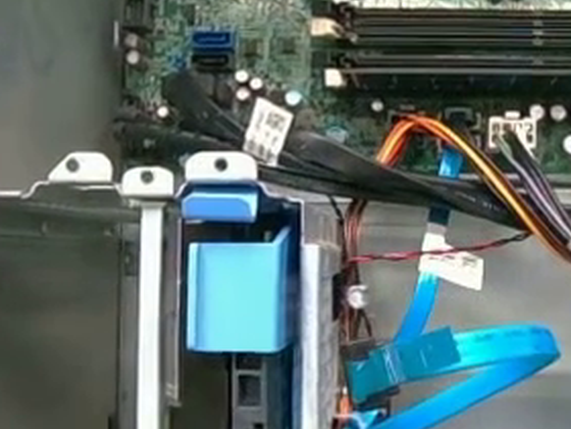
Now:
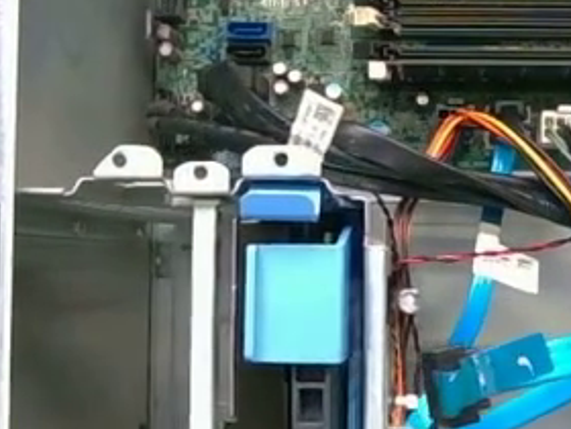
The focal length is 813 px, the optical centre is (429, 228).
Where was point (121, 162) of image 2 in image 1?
[74, 167]
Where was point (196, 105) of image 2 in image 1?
[162, 111]
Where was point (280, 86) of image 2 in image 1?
[242, 93]
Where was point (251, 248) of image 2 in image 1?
[194, 246]
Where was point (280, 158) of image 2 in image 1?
[220, 163]
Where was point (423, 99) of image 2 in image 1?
[377, 105]
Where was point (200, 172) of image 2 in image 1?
[147, 177]
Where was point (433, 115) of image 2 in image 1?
[387, 121]
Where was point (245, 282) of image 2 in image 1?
[188, 278]
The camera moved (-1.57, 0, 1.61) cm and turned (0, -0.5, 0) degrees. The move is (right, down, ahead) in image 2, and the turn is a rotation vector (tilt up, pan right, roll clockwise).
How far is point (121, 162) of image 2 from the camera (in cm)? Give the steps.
Same point in image 1: (74, 167)
Lens distortion: small
Without the rotation = (74, 167) rotated by (0, 0.5, 0) degrees = (82, 167)
Parallax in x = 82 − 121 = -39 px
Pixels from centre = 82 − 429 = -347 px
Depth = (focal length × move right − pixels from centre × move ahead) / parallax = (813 × (-1.57) − (-347) × 1.61) / (-39) = (-1276.41 − (-558.67)) / (-39) = -717.74 / (-39) = 18.4 cm
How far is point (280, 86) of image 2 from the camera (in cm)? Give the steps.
Same point in image 1: (242, 93)
Lens distortion: small
Without the rotation = (242, 93) rotated by (0, 0.5, 0) degrees = (249, 93)
Parallax in x = 249 − 280 = -31 px
Pixels from centre = 249 − 429 = -180 px
Depth = (focal length × move right − pixels from centre × move ahead) / parallax = (813 × (-1.57) − (-180) × 1.61) / (-31) = (-1276.41 − (-289.8)) / (-31) = -986.61 / (-31) = 31.8 cm
